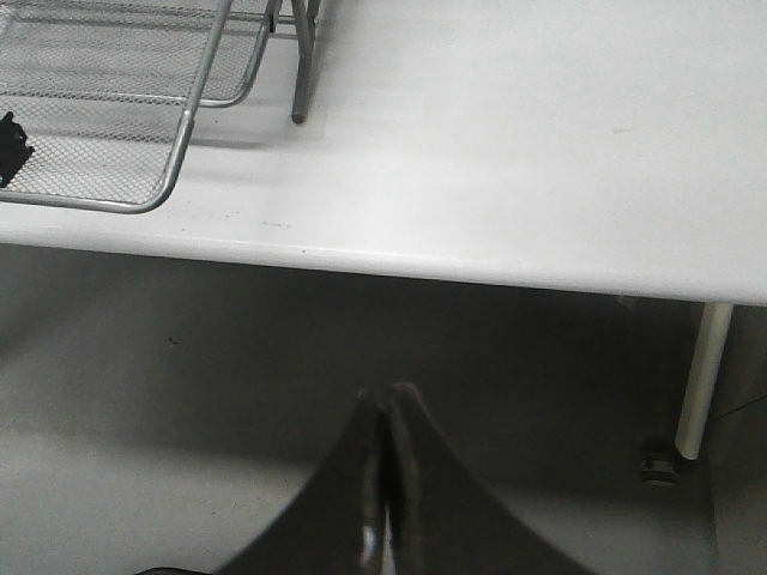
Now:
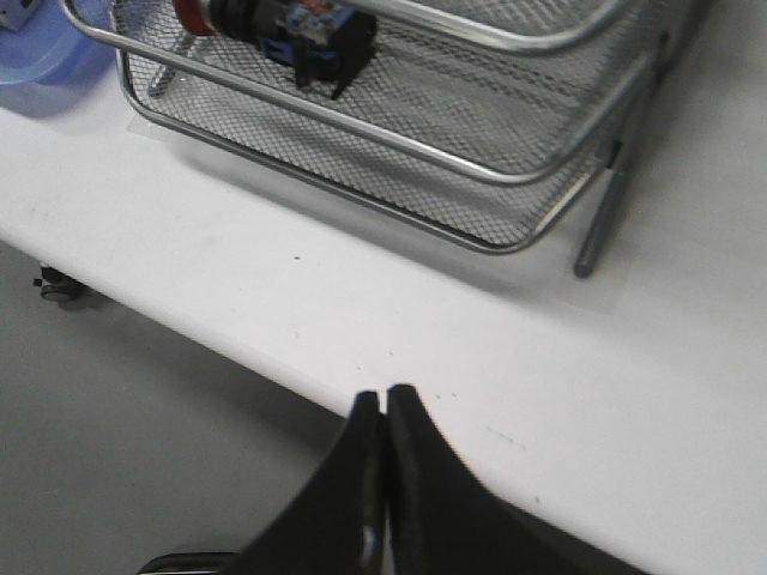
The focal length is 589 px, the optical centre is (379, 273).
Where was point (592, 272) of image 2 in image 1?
[305, 119]
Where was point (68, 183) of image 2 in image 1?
out of view
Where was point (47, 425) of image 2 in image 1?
out of view
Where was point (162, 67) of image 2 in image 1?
out of view
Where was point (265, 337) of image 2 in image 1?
[94, 222]
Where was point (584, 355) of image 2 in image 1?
[311, 165]
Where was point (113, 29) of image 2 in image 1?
out of view
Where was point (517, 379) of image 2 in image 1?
[274, 191]
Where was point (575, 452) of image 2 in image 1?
[318, 217]
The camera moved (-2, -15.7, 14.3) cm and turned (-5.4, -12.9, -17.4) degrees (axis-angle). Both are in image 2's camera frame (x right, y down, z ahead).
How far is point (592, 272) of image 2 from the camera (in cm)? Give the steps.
In image 1: (305, 119)
Lens distortion: small
Corrected for the turn = (305, 119) rotated by (5.4, 12.9, 17.4) degrees = (496, 62)
Shift in y = 62 - 272 = -210 px
Pixels from centre = 62 - 273 = -211 px
Depth = (focal length · move down - pixels from centre · move ahead) / shift = (589 · (-15.7) - (-211) · 14.3) / (-210) = (-9247.3 - (-3017.3)) / (-210) = -6230 / (-210) = 29.7 cm
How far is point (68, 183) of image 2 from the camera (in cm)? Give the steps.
In image 1: out of view, so can't triangulate
Estimated depth ≈ 36.7 cm
